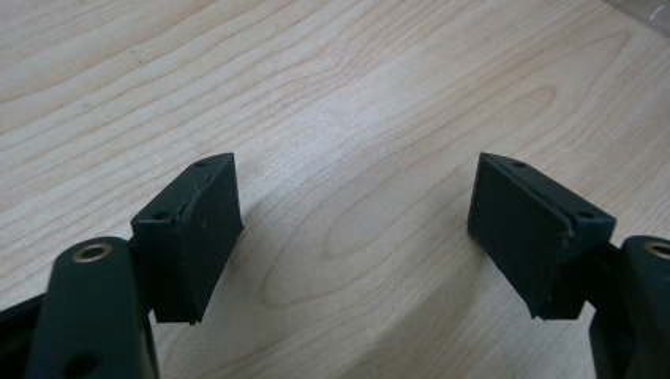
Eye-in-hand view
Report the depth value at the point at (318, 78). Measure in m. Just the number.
0.128
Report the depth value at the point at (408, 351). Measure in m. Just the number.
0.090
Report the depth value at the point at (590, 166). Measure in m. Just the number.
0.114
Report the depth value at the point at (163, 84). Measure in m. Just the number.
0.125
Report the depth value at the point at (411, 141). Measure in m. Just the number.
0.117
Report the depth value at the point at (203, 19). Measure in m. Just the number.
0.140
